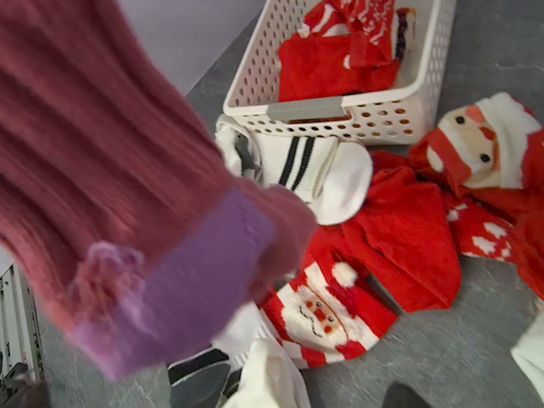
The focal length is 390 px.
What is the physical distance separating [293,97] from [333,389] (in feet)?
0.88

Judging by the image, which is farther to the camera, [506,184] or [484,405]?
[506,184]

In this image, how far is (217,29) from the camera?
2.256 ft

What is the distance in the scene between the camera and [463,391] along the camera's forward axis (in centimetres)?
29.4

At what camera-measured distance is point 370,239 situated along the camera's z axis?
0.34 m

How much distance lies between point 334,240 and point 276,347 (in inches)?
3.93

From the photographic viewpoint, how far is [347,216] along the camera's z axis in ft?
1.16

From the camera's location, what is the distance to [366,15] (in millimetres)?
355

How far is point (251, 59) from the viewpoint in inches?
18.21

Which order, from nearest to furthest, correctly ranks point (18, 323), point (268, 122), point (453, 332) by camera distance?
point (453, 332), point (268, 122), point (18, 323)

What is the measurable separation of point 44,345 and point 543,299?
22.32 inches

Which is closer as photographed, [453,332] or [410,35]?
[453,332]

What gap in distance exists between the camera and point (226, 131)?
454 millimetres

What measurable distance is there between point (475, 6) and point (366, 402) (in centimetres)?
39.1

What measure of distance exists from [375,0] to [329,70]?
0.233 ft

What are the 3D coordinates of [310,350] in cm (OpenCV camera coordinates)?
(2.9, 11.2, 33.3)

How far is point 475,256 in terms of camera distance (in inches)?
12.97

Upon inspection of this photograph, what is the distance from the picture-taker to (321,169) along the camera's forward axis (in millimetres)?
401

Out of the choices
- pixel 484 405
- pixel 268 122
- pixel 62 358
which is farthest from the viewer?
pixel 62 358

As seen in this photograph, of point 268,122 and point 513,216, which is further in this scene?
point 268,122

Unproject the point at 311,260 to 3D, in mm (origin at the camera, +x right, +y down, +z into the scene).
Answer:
(33, 47, 365)

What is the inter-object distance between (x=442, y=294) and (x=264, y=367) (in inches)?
5.52

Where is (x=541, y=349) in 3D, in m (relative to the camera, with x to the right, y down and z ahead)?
(0.155, 0.079, 0.259)
